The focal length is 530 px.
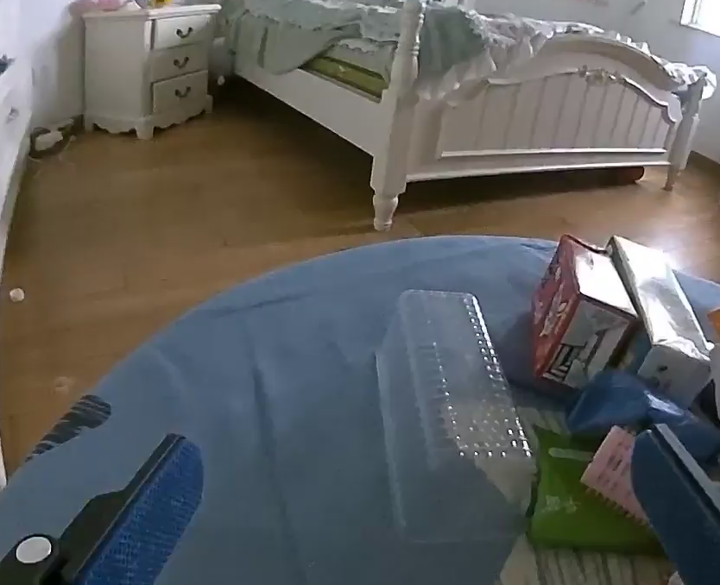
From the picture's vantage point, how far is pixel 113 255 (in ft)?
4.63

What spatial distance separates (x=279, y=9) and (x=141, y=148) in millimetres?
936

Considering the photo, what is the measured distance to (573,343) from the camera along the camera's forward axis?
0.761 ft

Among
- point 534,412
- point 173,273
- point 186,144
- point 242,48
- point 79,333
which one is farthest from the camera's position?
point 242,48

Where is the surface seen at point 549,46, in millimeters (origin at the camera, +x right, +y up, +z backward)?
(629, 847, -1592)

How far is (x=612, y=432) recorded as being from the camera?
177 mm

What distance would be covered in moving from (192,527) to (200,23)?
2.69 metres

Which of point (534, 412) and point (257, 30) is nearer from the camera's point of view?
point (534, 412)

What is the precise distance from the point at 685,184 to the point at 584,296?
3092 mm

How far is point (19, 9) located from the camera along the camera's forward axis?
64.04 inches

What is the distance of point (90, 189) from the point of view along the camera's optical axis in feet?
5.88

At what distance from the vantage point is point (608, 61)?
5.895 ft

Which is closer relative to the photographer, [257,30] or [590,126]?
[590,126]

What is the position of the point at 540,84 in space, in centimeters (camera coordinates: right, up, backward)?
(62.8, 74.1, -170.5)

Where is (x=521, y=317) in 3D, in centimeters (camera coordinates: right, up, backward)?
(9.6, -1.5, -30.6)

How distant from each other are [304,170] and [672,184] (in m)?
2.02

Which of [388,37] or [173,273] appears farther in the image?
[388,37]

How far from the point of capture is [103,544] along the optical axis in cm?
6.8

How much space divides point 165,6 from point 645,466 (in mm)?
2598

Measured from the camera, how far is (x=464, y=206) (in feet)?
6.25

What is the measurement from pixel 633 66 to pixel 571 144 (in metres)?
0.47

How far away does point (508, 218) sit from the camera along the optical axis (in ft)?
6.14

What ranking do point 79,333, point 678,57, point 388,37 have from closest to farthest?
point 79,333
point 388,37
point 678,57
